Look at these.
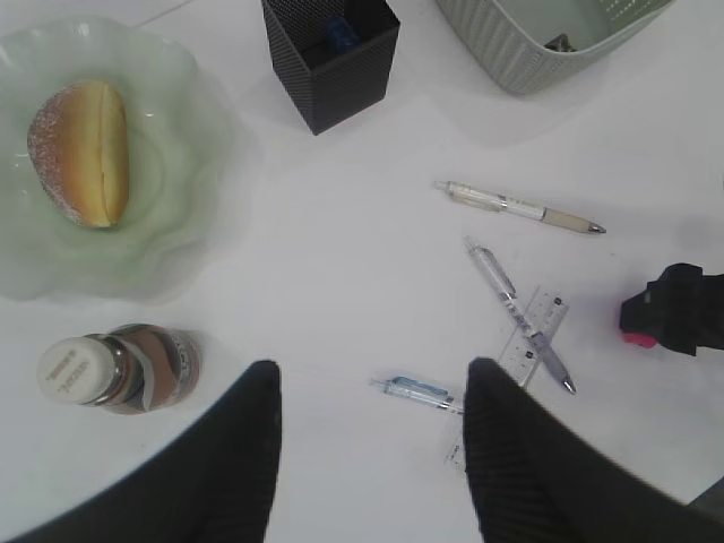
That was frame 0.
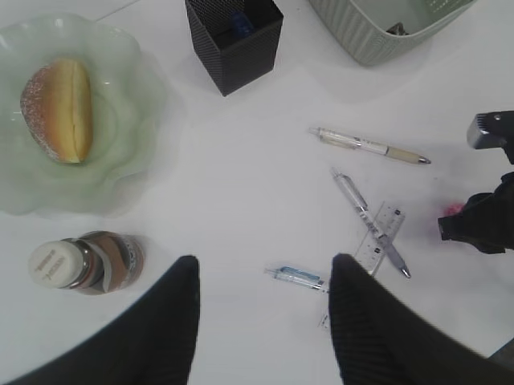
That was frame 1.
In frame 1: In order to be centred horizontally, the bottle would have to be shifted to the right.
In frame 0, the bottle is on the left.
